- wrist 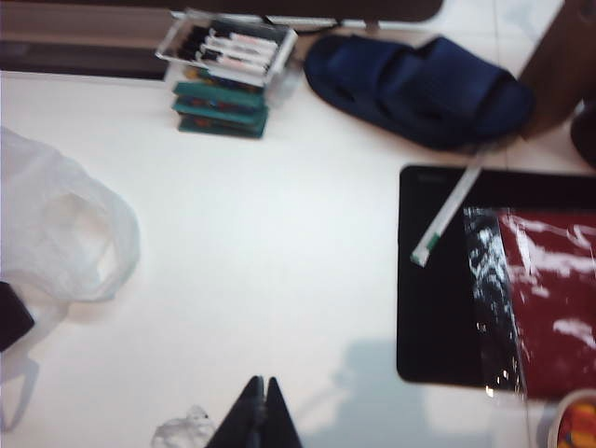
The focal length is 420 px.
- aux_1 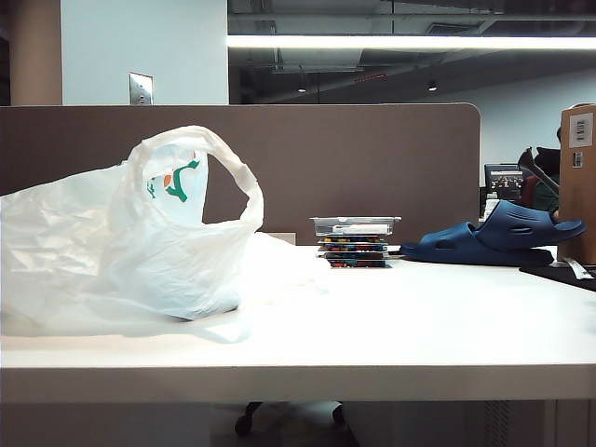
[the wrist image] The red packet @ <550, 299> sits 49.0 cm from the camera.
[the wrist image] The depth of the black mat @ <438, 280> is 51.1 cm.
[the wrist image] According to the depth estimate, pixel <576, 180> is 56.1 cm from the camera.
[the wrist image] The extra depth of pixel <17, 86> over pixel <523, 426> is 24.4 cm.
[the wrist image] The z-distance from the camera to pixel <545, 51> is 50.9 cm.
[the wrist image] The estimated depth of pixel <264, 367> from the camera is 48.1 cm.
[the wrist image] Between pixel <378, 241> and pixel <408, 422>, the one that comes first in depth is pixel <408, 422>.
